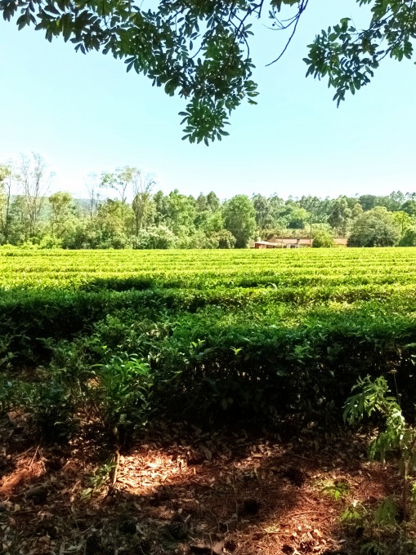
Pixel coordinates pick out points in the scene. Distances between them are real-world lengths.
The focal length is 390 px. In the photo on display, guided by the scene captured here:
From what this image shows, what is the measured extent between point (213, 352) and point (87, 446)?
1277mm

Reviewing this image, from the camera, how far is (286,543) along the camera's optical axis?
86.1 inches

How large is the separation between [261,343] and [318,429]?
89cm

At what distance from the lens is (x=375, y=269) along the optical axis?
16.7 metres

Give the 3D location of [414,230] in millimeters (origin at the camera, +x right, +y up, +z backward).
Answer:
(27678, 6289, -52663)

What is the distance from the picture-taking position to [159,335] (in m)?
4.32

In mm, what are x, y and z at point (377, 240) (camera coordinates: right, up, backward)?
(24056, 5260, -55647)

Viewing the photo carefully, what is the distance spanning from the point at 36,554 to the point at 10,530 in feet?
0.99

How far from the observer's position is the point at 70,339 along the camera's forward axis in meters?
6.25

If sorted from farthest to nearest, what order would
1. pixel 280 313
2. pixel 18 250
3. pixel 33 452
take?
1. pixel 18 250
2. pixel 280 313
3. pixel 33 452

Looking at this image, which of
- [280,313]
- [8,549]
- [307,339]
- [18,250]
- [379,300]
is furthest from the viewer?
[18,250]

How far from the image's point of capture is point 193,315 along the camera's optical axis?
523 centimetres

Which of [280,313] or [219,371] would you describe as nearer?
[219,371]

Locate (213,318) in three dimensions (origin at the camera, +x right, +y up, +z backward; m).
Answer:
(0.07, -0.52, -4.93)

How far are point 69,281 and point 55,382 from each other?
8.91 m

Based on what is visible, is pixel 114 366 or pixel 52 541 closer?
pixel 52 541

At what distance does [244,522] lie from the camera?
2360 millimetres

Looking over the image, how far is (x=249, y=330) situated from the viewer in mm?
3918

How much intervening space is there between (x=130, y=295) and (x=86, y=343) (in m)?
2.95

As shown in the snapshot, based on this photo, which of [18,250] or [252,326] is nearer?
[252,326]

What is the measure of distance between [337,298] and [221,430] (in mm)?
7397

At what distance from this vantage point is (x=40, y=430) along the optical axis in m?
3.29

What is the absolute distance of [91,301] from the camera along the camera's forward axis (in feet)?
20.7
